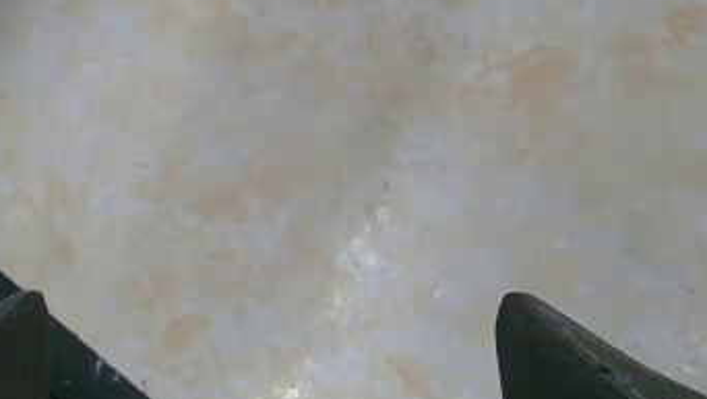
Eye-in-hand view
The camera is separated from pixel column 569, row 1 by 12.0 inches.
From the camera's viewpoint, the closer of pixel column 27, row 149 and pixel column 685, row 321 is pixel column 685, row 321.
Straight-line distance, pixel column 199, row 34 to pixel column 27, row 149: 4.2 inches.
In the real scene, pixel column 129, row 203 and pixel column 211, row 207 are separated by 1.7 inches, point to point.
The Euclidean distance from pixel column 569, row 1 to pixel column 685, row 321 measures 4.4 inches.
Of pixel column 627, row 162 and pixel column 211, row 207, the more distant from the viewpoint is pixel column 211, row 207.
